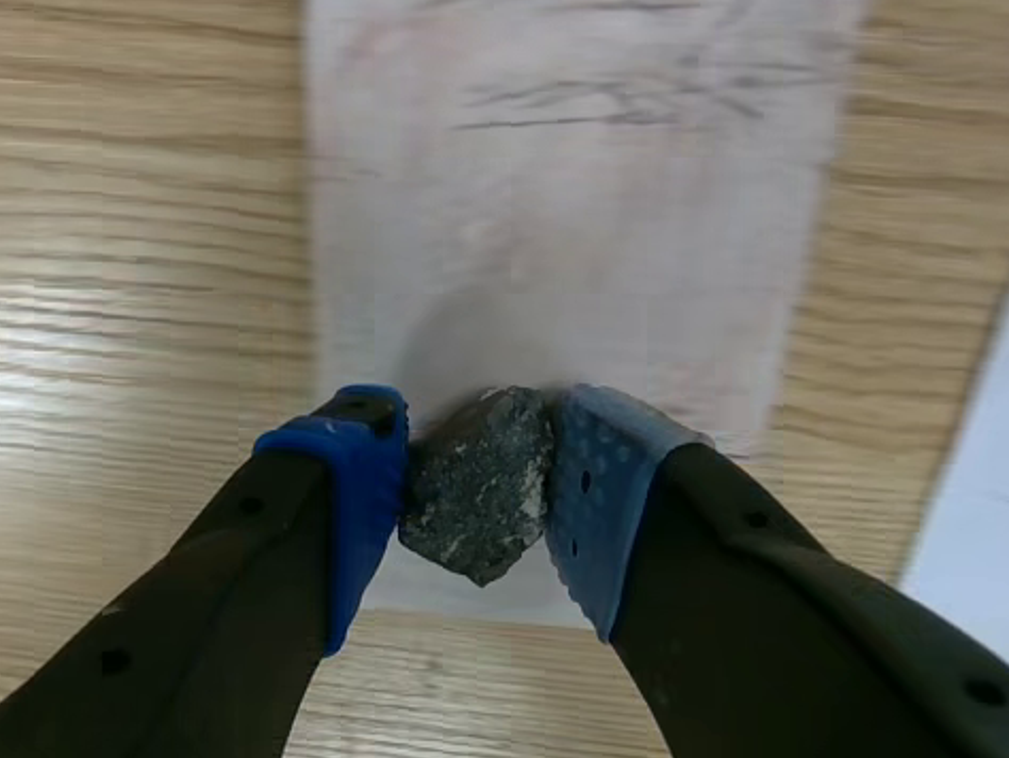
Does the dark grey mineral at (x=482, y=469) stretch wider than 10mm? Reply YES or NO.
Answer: YES.
